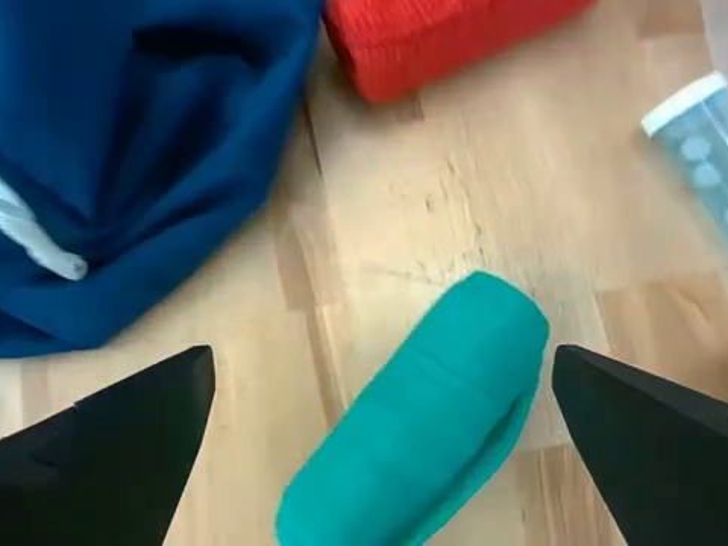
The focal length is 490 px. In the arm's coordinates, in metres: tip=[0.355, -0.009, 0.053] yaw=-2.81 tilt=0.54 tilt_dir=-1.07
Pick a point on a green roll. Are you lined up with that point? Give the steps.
Green roll: pixel (420, 442)
Going straight down, the gripper lands at: (389, 365)
Gap right in the picture ~ 0.008 m
Gap up in the picture ~ -0.022 m
Picture right, in the arm's axes = (cos(yaw), sin(yaw)) = (cos(-2.81), sin(-2.81)) = (-0.946, -0.326)
Picture up, in the arm's axes = (-sin(yaw), cos(yaw)) = (0.326, -0.946)
Move = gap right * picture right + gap up * picture up = 0.008 * (-0.946, -0.326) + (-0.022) * (0.326, -0.946) = (-0.015, 0.018) m
New position = tip + move = (0.355, -0.009) + (-0.015, 0.018) = (0.340, 0.009) m
Length of the move = sqrt((-0.015)**2 + 0.018**2) = 0.023 m
Lined up (within 0.02 m)? 0.023 >= 0.02, so no
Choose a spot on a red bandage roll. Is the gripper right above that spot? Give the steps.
Red bandage roll: pixel (404, 40)
Going straight down, the gripper lands at: (389, 365)
Gap right in the picture ~ 0.007 m
Gap up in the picture ~ 0.109 m
Picture right, in the arm's axes = (cos(yaw), sin(yaw)) = (cos(-2.81), sin(-2.81)) = (-0.946, -0.326)
Picture up, in the arm's axes = (-sin(yaw), cos(yaw)) = (0.326, -0.946)
Move = gap right * picture right + gap up * picture up = 0.007 * (-0.946, -0.326) + 0.109 * (0.326, -0.946) = (0.029, -0.105) m
New position = tip + move = (0.355, -0.009) + (0.029, -0.105) = (0.384, -0.114) m
Length of the move = sqrt(0.029**2 + (-0.105)**2) = 0.109 m
Lined up (within 0.02 m)? 0.109 >= 0.02, so no
